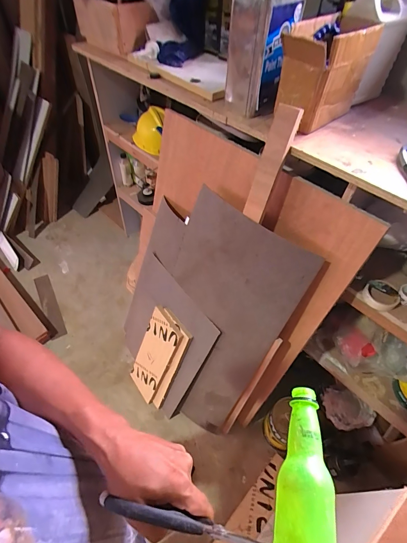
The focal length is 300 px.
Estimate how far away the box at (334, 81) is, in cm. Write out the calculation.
Endpoints: (319, 16), (319, 128)
Physical span ≈ 26.4 cm
Span in the image = 128 - 16 = 112 px
Distance = focal length * physical span / span in the image = 300 * 26.4 / 112 = 70.7 cm
